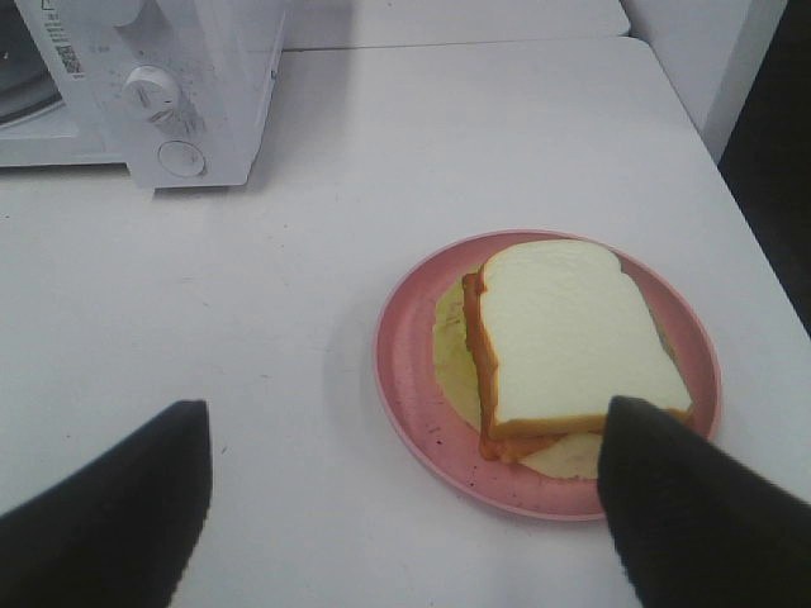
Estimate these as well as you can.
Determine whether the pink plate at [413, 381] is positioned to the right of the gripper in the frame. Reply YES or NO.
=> YES
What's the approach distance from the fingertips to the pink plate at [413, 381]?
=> 25.3 cm
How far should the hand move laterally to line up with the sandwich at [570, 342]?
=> right by 10.1 cm
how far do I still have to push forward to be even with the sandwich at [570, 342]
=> 22.7 cm
